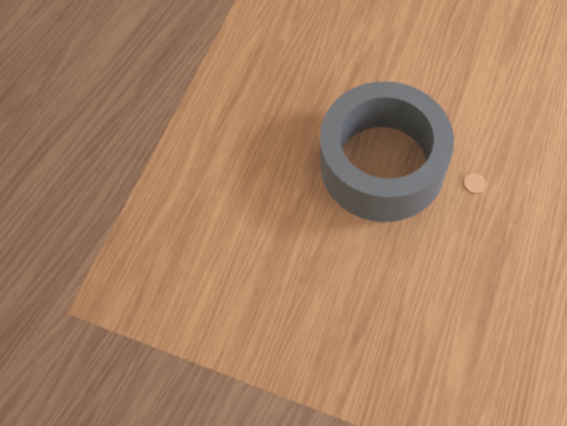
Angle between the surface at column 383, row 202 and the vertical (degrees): 1
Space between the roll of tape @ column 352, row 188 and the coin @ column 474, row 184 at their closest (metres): 0.016
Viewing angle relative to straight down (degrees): 25
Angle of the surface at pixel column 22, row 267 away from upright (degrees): 90
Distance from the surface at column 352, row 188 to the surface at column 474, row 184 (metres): 0.117
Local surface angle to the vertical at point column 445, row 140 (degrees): 90
